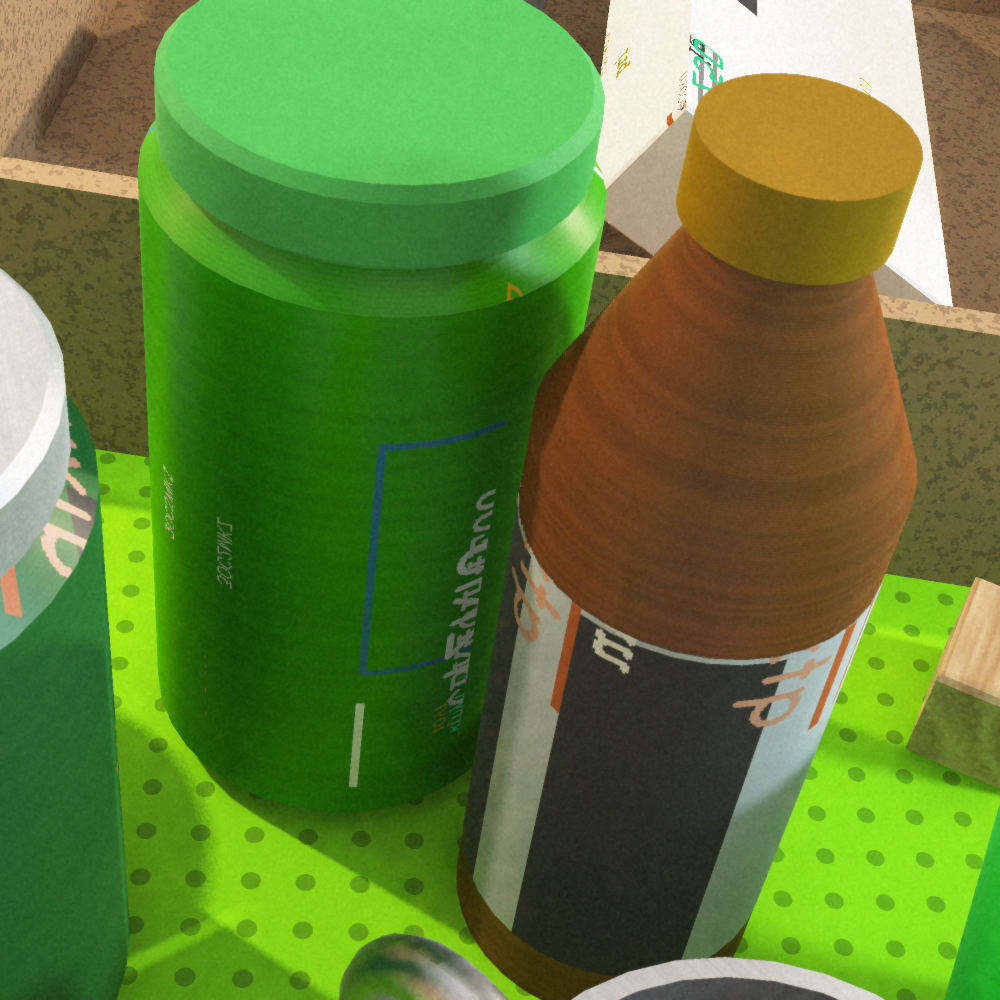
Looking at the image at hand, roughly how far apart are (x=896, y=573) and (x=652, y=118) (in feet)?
0.411

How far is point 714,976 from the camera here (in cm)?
23.2

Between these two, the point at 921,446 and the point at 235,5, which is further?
the point at 921,446

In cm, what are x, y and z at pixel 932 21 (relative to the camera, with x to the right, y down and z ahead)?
(15.6, -17.2, 61.6)

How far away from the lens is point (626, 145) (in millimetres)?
422

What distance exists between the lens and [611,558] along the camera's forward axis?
0.799 ft

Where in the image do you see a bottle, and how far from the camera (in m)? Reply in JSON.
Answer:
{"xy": [694, 549], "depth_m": 0.237}

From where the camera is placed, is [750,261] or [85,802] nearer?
[750,261]

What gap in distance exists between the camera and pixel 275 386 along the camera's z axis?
10.47 inches

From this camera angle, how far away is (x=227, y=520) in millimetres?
292

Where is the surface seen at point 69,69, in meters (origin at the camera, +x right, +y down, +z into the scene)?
(-0.130, -0.130, 0.518)

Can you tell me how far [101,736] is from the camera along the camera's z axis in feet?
0.847

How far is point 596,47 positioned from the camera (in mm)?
575

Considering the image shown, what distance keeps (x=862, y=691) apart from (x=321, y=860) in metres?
0.130

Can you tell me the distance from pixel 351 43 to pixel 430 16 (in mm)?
17

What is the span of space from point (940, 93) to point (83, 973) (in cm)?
42.7

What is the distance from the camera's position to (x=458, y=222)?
0.249m

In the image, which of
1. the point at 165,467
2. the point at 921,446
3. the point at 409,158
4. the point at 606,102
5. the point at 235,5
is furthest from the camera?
the point at 606,102
